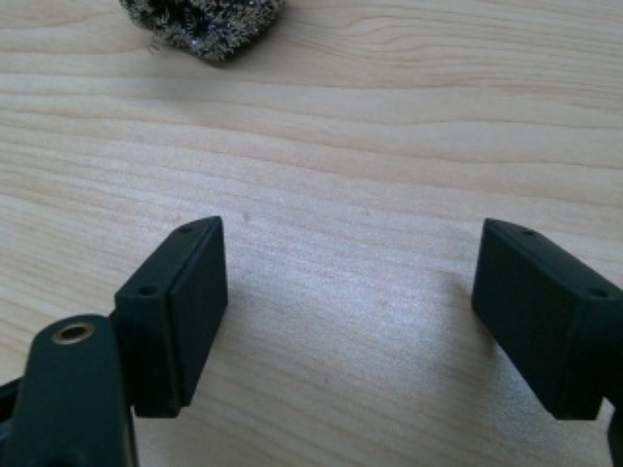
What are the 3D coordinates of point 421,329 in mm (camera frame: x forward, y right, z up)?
(105, 27, -24)

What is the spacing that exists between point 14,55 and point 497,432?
192 mm

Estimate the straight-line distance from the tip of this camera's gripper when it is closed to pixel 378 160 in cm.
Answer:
3.5

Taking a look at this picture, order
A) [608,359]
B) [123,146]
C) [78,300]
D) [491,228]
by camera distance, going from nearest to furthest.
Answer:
[608,359] → [491,228] → [78,300] → [123,146]

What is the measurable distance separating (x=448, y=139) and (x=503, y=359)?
68 mm

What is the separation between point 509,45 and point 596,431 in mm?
130

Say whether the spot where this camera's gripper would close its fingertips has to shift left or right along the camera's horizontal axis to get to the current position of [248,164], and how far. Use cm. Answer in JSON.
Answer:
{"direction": "left", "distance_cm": 2.9}

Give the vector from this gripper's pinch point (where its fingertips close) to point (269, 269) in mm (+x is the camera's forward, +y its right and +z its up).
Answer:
(0, -21, -3)

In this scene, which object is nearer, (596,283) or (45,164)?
(596,283)

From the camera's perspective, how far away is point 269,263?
0.113m

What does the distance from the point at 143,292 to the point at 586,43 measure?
0.578 feet

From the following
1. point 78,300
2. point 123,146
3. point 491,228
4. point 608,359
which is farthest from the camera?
point 123,146

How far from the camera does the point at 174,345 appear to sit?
0.066 m

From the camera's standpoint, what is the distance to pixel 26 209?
0.121 m

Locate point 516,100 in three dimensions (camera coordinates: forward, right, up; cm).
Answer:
(14.1, 6.9, 4.5)

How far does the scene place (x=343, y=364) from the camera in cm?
10.1

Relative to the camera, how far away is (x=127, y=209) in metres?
0.121

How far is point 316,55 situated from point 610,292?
12.2 centimetres

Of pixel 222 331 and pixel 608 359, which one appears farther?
pixel 222 331

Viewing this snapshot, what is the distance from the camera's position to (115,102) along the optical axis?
140 mm

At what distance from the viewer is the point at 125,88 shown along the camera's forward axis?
0.470ft

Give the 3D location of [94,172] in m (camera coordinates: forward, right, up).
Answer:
(0.127, -0.065, 0.018)

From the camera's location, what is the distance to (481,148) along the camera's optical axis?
0.132 m

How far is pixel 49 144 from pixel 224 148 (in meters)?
0.055

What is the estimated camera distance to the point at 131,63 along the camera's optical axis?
14.9cm

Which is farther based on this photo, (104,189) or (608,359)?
(104,189)

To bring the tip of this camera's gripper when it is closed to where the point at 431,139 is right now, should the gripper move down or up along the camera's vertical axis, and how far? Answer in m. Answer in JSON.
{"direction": "up", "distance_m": 0.036}
